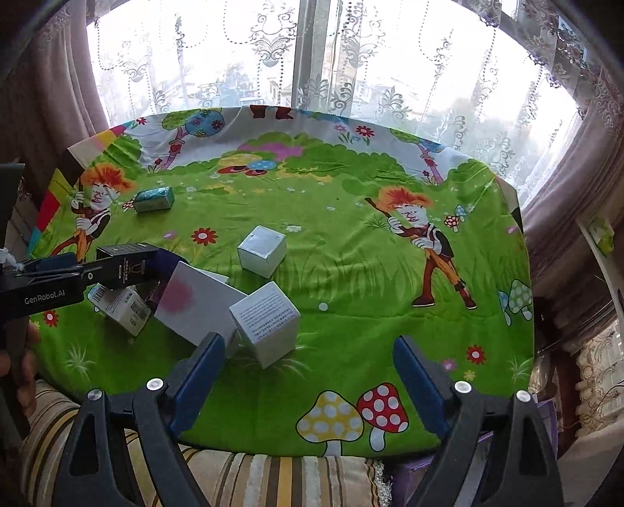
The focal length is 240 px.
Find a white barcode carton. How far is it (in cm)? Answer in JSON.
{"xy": [122, 305], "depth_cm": 19.6}
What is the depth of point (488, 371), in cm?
22.9
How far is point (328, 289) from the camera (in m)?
0.284
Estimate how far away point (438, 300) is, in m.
0.290
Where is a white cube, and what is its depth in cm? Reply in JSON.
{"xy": [263, 249], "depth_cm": 26.3}
